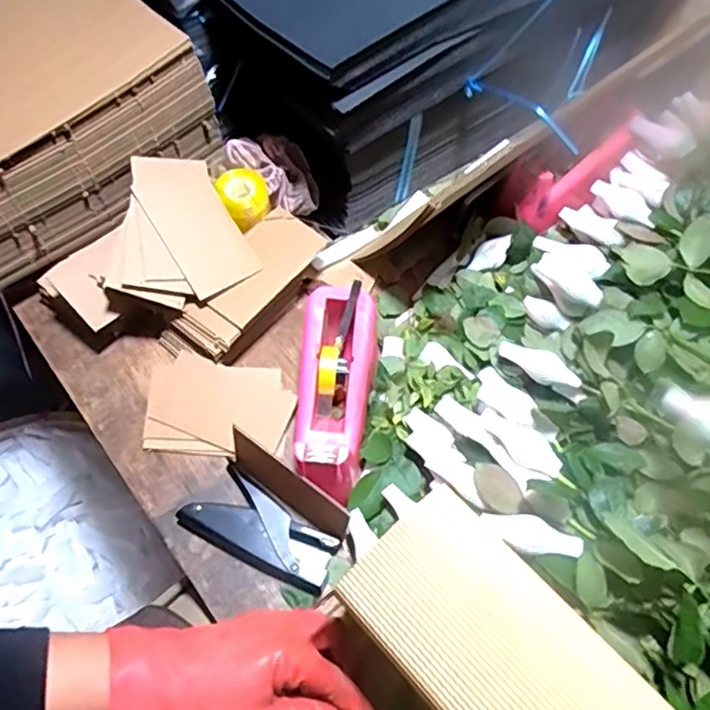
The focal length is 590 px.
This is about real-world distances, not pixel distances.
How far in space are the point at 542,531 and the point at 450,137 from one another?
0.476 meters

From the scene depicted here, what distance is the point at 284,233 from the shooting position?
2.205 ft

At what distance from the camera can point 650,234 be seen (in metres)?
0.667

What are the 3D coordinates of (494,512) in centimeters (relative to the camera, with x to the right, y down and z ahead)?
(12.0, 13.5, 51.1)

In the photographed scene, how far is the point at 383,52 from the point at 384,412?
346 millimetres

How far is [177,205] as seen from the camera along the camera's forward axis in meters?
0.620

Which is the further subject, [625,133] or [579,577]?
[625,133]

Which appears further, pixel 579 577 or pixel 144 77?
pixel 144 77

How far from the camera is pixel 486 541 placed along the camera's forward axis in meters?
0.412

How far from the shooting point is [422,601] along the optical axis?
0.380 m

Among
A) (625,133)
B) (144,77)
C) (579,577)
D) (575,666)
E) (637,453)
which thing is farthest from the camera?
(625,133)

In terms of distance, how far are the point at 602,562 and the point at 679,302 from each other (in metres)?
0.293

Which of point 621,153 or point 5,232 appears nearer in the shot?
point 5,232

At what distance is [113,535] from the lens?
3.301 feet

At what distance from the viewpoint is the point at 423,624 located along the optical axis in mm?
378

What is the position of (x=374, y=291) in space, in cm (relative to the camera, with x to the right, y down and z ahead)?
(2.4, -7.6, 71.2)

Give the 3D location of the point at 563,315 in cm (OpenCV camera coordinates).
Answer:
(23.4, -4.5, 66.5)

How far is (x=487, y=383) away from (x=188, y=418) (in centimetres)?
31.2

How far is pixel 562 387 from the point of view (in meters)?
0.614

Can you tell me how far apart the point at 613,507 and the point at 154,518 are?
0.426 metres

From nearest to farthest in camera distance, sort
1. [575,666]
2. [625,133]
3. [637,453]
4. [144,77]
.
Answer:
[575,666], [637,453], [144,77], [625,133]

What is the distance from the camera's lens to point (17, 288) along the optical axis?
700 mm

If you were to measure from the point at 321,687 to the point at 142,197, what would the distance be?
0.481 meters
